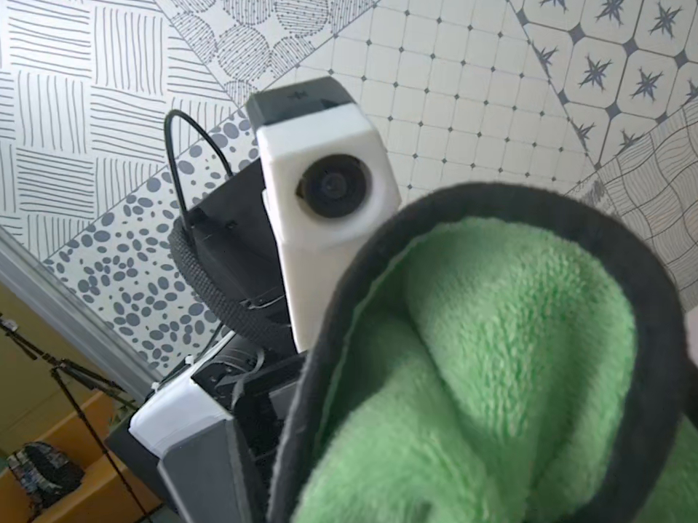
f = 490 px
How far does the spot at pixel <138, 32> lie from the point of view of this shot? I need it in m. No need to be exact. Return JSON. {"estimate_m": 0.64}
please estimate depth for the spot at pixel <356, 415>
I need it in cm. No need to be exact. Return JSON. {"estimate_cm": 8}
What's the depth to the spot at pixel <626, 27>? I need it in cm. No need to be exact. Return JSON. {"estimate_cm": 59}
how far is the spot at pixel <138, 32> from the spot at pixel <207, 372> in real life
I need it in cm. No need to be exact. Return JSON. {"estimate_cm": 53}
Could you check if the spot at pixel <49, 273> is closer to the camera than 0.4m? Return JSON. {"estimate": false}
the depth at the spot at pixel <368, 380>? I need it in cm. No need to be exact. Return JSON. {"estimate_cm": 9}
